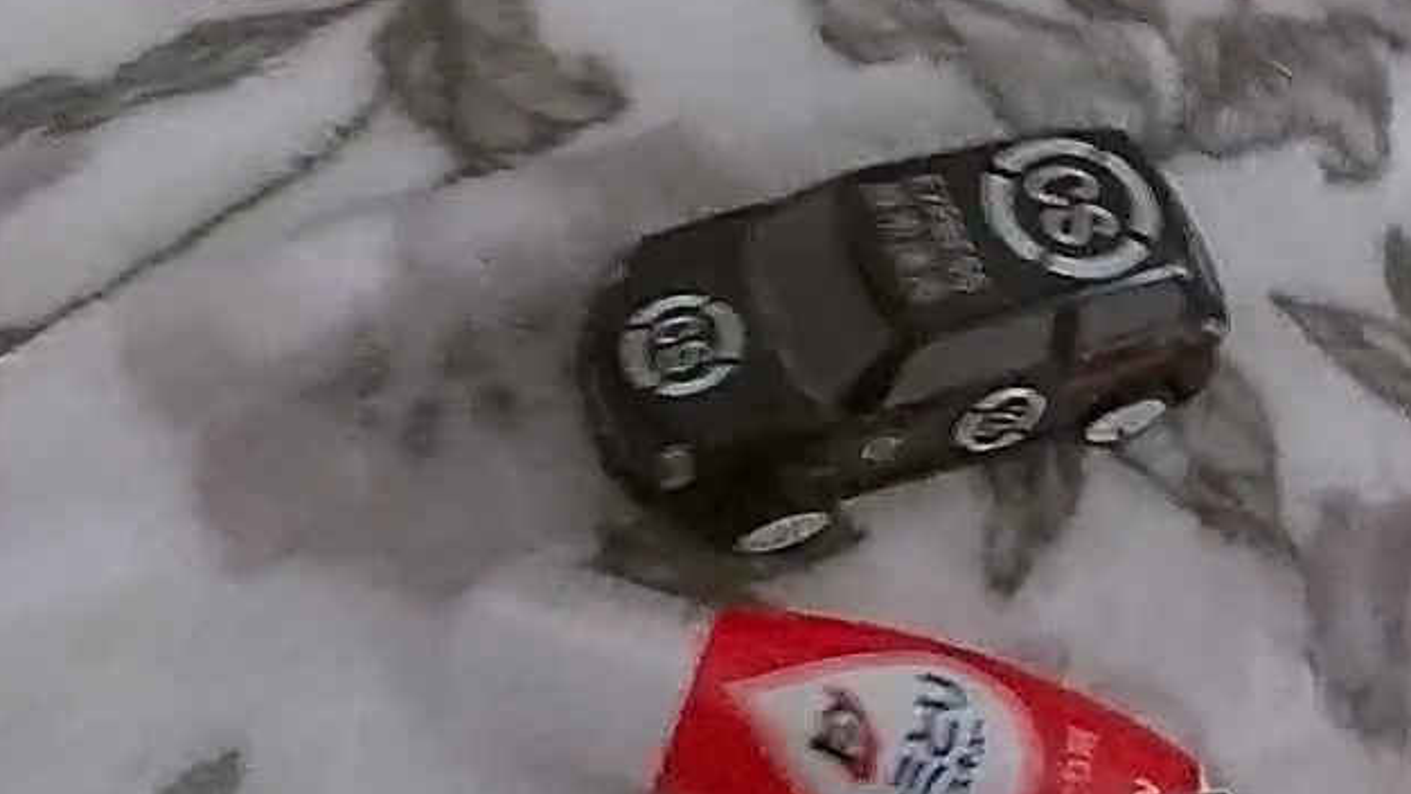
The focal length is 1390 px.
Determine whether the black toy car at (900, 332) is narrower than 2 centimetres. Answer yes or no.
No.
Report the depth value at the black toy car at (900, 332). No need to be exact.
13 centimetres.
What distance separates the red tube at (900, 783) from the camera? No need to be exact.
12 centimetres.
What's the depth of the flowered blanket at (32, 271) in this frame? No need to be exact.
16 centimetres.
